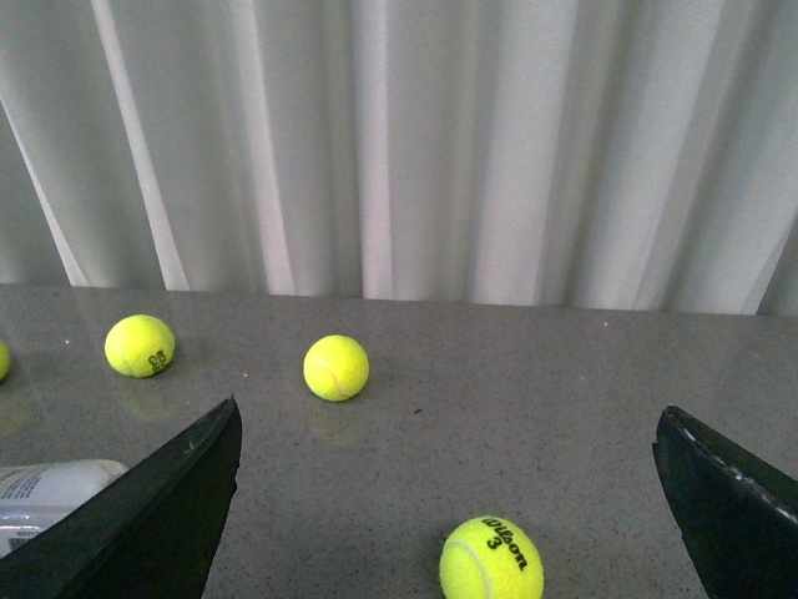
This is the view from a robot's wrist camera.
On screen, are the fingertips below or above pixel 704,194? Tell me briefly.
The fingertips appear below pixel 704,194 in the picture.
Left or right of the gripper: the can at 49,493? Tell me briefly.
Left, judging by the image.
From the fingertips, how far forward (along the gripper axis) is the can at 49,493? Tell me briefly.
15.0 cm forward.
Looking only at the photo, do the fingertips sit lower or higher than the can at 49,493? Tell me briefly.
The fingertips are higher in the photo.
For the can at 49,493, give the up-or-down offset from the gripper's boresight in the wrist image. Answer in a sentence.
Shift 21.0 cm down to line up.
